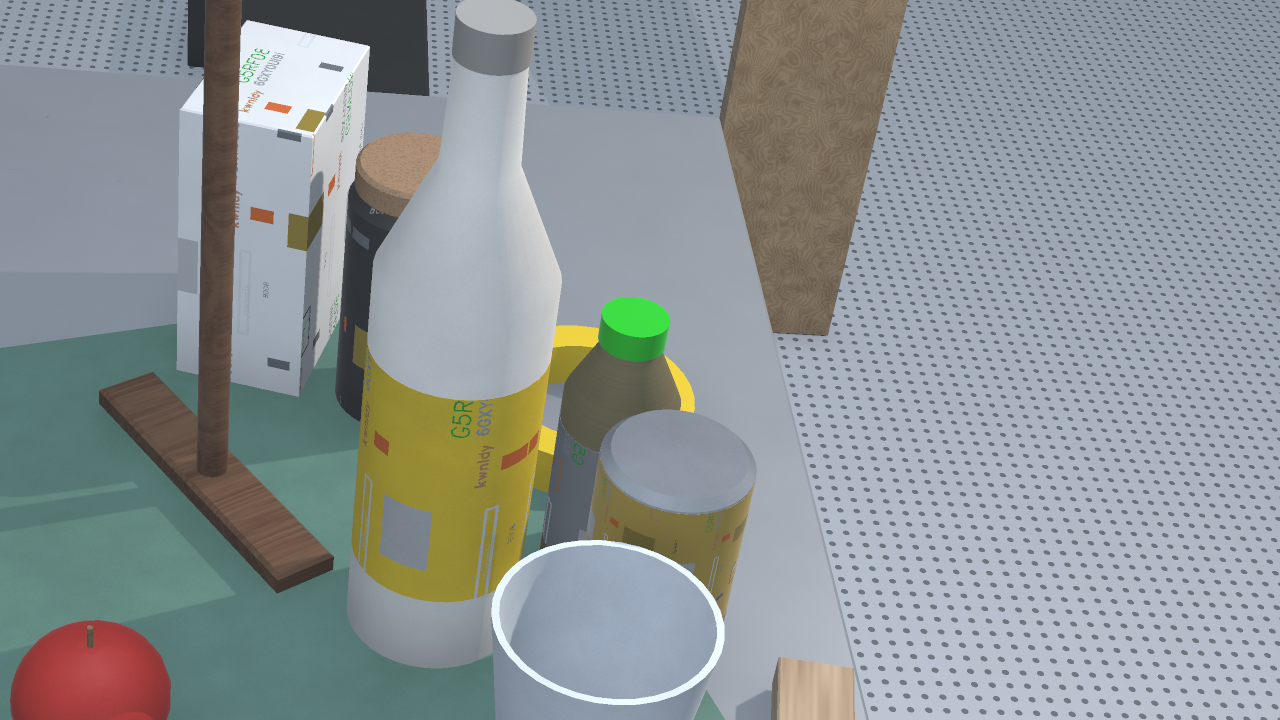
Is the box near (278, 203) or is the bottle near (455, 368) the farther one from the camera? The box
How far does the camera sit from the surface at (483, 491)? Approximately 0.859 m
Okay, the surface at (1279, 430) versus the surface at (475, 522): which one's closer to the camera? The surface at (475, 522)
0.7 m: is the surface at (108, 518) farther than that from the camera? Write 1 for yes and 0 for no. 1
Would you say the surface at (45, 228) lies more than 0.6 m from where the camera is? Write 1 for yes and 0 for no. 1
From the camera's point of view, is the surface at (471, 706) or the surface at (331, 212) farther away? The surface at (331, 212)
